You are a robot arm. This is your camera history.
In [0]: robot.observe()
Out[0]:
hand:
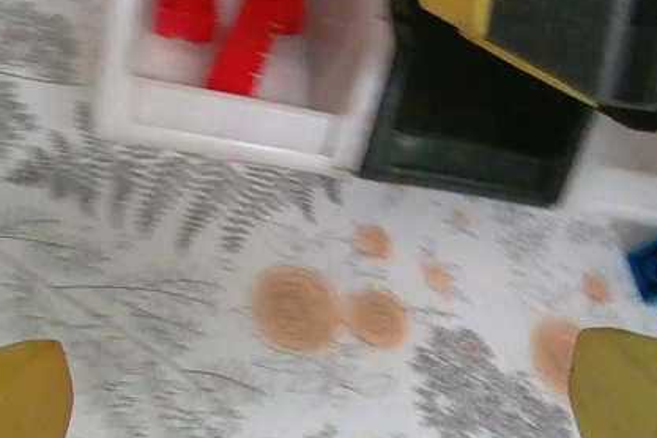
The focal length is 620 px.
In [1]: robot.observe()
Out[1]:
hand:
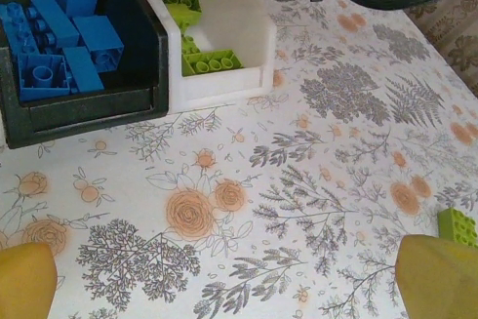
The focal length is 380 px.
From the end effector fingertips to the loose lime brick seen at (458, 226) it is 15.9 inches.
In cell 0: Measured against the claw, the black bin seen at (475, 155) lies right.
